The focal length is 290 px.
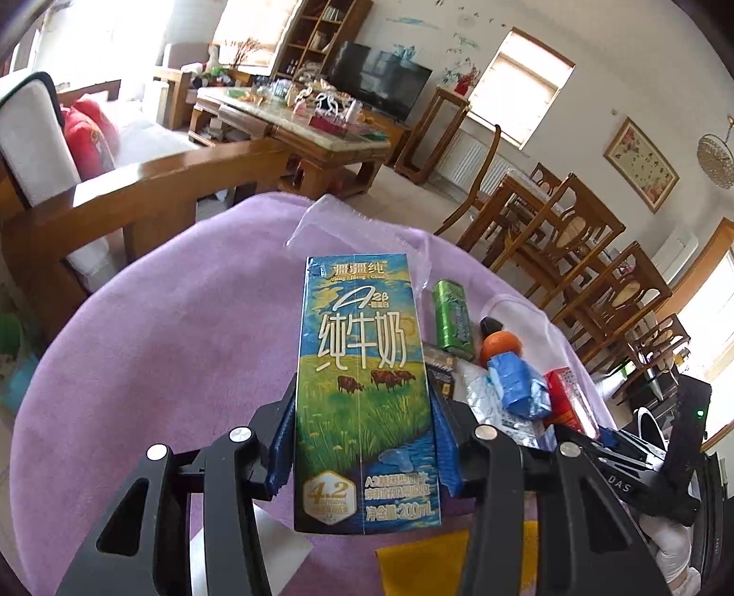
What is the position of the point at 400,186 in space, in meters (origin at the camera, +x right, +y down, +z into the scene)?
(0.321, -1.072, 2.637)

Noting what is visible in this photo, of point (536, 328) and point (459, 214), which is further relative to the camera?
point (459, 214)

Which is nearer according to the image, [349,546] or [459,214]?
[349,546]

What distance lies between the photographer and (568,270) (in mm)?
1462

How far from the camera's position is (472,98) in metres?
2.605

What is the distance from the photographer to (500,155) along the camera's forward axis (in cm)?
276.8

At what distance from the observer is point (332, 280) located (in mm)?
133

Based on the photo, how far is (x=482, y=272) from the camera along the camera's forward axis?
338 millimetres

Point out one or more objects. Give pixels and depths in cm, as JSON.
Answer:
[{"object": "purple tablecloth", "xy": [172, 323], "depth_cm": 13.7}]

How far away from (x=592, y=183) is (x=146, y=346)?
3.733 m

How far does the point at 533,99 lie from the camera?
2.298 metres

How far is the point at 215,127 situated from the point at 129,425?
226.3 cm

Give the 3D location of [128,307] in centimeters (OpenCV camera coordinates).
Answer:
(-13.8, 0.4, 12.7)

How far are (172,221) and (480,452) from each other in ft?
2.569

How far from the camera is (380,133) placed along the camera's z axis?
5.943ft

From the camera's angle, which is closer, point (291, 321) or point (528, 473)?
point (528, 473)

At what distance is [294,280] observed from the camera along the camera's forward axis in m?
0.206

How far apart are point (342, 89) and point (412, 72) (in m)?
0.880
